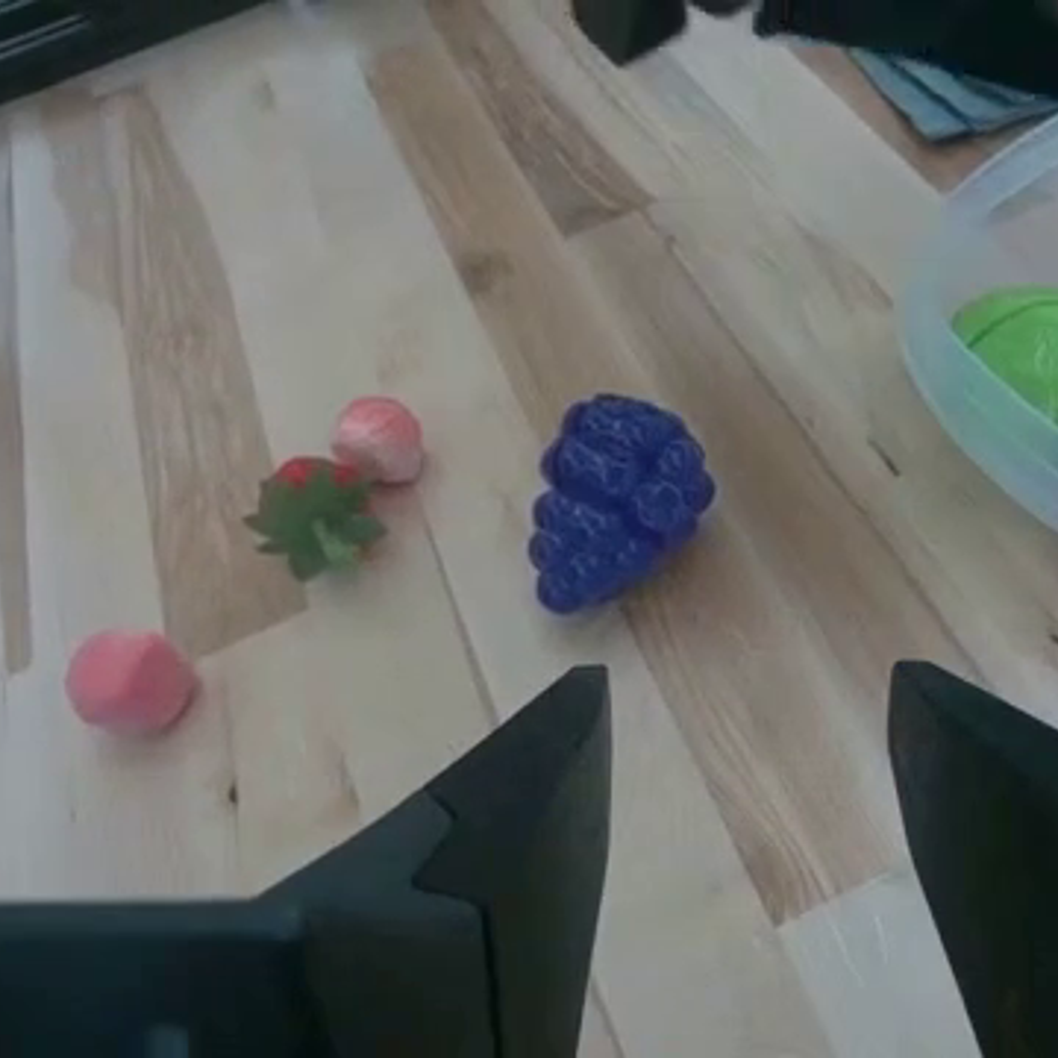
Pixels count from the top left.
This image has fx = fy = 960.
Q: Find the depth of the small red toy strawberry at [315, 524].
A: ~28.9 centimetres
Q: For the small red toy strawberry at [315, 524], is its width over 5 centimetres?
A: no
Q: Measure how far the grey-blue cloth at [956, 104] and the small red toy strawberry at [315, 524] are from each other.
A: ~28.5 centimetres
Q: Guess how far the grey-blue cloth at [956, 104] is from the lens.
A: ~36.9 centimetres
